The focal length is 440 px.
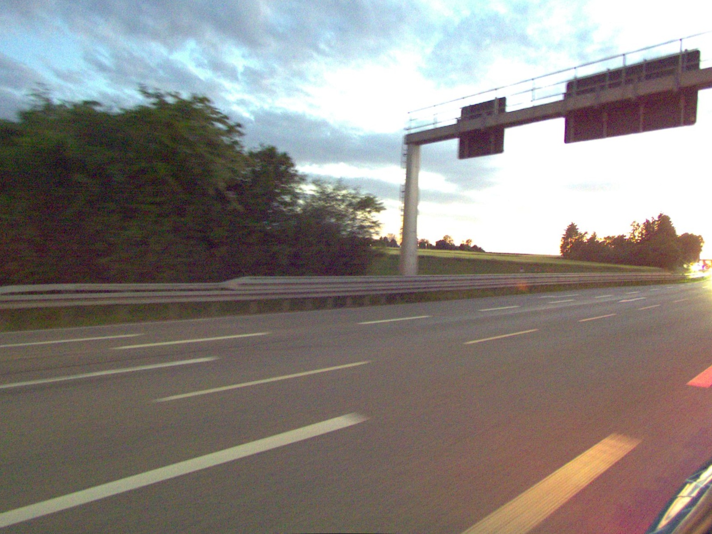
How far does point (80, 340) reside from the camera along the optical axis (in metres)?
8.51

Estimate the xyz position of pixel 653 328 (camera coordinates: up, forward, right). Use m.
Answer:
(-1.48, 11.22, 7.40)

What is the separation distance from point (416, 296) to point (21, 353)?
1591cm

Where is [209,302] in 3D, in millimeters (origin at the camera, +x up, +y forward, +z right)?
(-1247, 15855, -5297)

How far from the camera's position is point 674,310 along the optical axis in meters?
16.2

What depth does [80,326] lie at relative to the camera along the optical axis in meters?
10.5

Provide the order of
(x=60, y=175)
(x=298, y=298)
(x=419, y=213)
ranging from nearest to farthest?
(x=60, y=175), (x=298, y=298), (x=419, y=213)

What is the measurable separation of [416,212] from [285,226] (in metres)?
6.38

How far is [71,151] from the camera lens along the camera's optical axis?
13443 millimetres

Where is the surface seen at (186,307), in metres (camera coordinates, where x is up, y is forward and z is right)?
(-1.34, 15.08, -5.84)

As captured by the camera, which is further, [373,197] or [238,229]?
[373,197]

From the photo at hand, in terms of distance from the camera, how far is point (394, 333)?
388 inches

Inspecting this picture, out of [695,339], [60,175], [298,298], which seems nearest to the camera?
[695,339]

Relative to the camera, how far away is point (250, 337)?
9.11 meters

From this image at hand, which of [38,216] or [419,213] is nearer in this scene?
[38,216]

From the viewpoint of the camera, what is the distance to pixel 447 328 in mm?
10727

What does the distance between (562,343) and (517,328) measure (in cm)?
212

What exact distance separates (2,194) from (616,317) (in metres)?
19.3

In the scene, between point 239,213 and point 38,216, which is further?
point 239,213

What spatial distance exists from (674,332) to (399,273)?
39.2 ft

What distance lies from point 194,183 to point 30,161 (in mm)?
5108

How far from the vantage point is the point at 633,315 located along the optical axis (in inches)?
560

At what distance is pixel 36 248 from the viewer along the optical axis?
1388 centimetres
